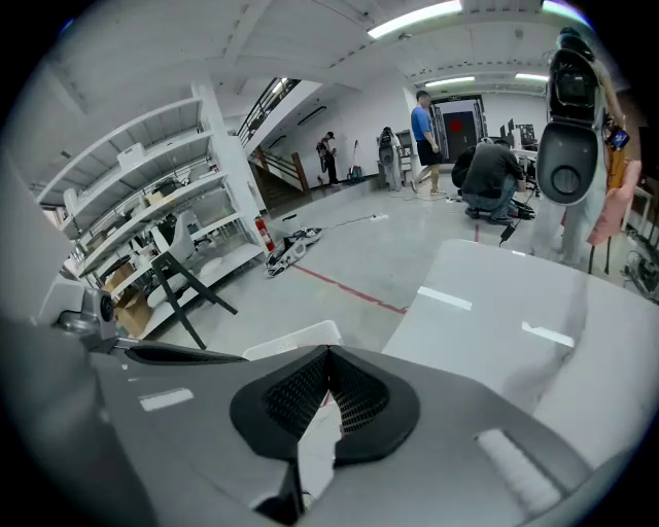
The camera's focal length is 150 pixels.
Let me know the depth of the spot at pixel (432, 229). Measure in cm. 123.1 centimetres
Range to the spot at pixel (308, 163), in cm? 464.8 centimetres
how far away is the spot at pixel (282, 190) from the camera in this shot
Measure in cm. 434.5 centimetres
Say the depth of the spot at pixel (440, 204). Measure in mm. 1693 millimetres
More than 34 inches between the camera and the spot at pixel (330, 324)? no
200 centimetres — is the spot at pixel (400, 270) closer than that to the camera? yes
